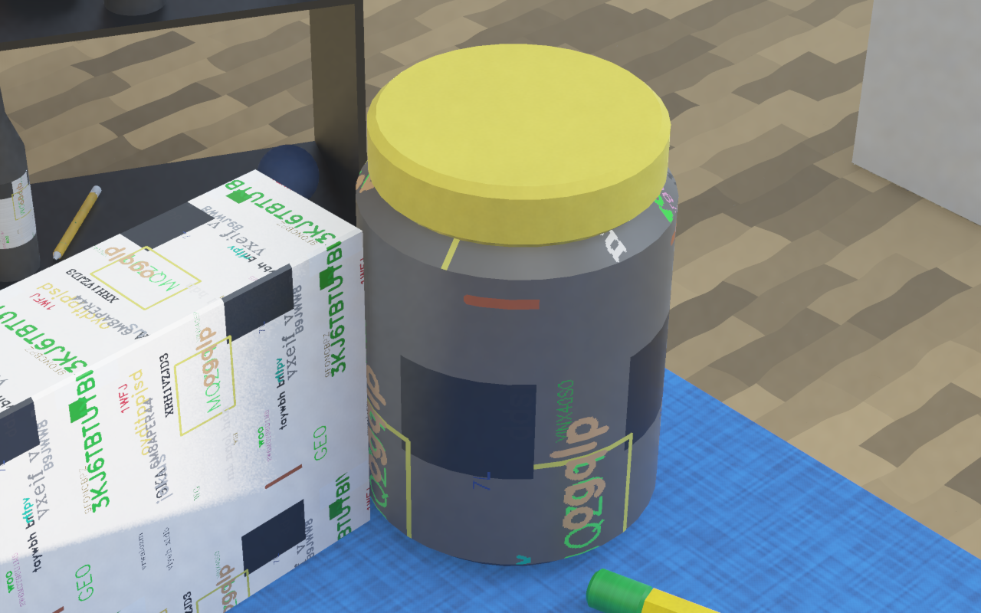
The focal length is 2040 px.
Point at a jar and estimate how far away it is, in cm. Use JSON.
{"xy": [516, 300], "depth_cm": 42.8}
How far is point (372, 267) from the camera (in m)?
0.447
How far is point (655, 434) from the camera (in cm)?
48.0
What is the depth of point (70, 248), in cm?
211.7
